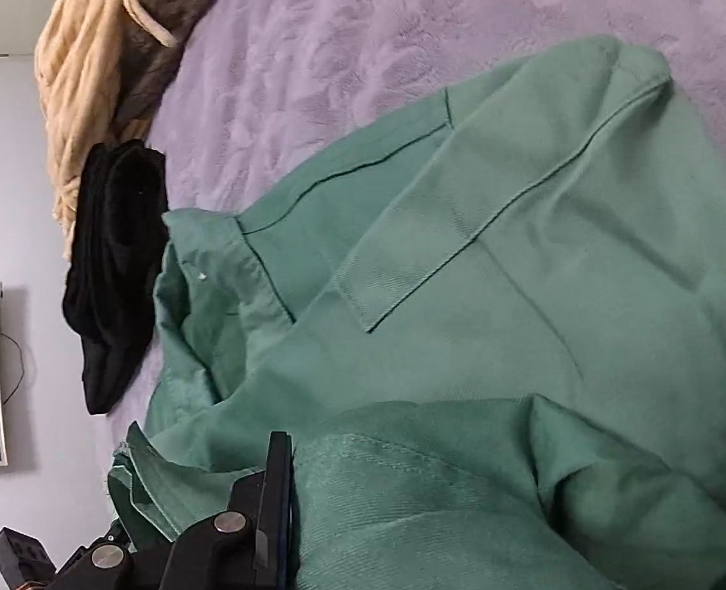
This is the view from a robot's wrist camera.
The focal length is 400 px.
i need the depth for the green shirt at (532, 306)
A. 48 millimetres
B. 102 millimetres
B
i need the depth for point (418, 284)
A. 907 millimetres
B. 236 millimetres
C. 463 millimetres
D. 121 millimetres
D
i need the depth for point (201, 537)
A. 63 millimetres
B. 130 millimetres
C. 91 millimetres
A
i need the depth for point (370, 27)
A. 268 millimetres
B. 163 millimetres
B
